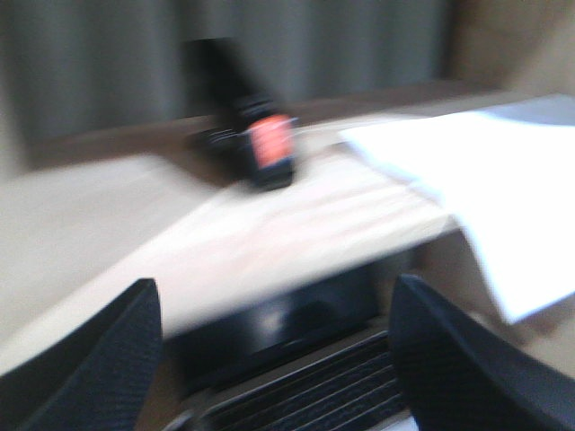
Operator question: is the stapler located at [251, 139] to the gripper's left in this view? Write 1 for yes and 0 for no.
1

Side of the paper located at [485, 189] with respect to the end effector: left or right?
Right, no doubt.

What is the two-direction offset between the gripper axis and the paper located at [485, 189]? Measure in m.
It's 0.150 m to the right and 0.038 m down in the gripper's frame.

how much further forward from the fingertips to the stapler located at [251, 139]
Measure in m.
0.203 m along the approach axis.

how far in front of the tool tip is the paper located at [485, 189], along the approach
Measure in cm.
Something like 18.9 cm.

